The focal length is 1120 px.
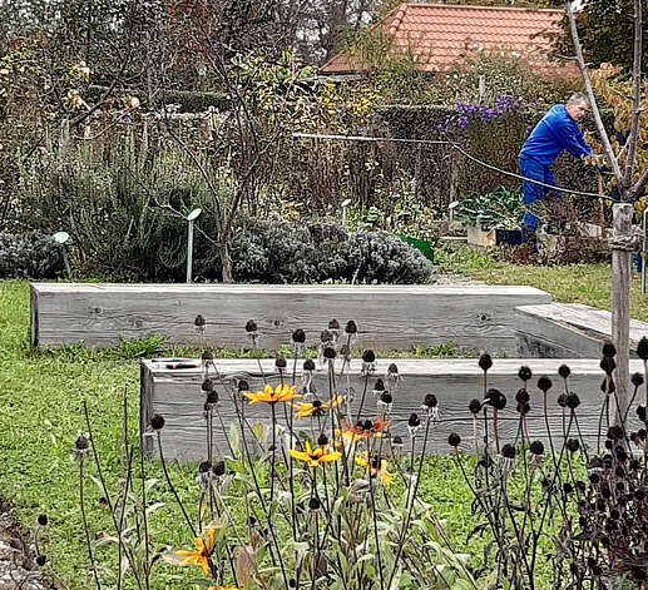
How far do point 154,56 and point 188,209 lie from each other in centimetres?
476

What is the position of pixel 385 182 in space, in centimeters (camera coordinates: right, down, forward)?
(68, -125, 1238)

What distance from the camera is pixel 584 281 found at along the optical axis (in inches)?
398

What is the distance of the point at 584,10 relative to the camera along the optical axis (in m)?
13.2

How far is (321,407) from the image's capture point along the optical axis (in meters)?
2.03

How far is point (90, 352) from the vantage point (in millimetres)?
6351

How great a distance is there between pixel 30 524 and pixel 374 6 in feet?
89.5

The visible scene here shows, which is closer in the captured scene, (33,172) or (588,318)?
(588,318)

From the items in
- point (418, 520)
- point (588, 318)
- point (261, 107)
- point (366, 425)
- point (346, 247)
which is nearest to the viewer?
point (366, 425)

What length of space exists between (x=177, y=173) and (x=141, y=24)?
16.3 ft

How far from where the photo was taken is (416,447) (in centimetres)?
446

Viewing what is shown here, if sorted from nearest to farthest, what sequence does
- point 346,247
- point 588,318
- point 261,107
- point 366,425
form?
1. point 366,425
2. point 588,318
3. point 346,247
4. point 261,107

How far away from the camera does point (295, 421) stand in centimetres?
429

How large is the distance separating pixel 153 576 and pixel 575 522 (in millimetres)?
1374

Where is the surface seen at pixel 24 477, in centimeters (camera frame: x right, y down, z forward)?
(-114, 70, 424)

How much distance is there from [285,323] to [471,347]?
1177mm

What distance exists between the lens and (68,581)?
10.7 feet

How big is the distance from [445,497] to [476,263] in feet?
24.0

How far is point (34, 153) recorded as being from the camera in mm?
10642

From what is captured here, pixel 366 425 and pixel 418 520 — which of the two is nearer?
pixel 366 425

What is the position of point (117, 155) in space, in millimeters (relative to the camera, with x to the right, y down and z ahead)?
(-1717, -1155, 9210)

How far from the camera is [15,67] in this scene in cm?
1255

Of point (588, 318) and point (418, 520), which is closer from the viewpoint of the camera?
point (418, 520)
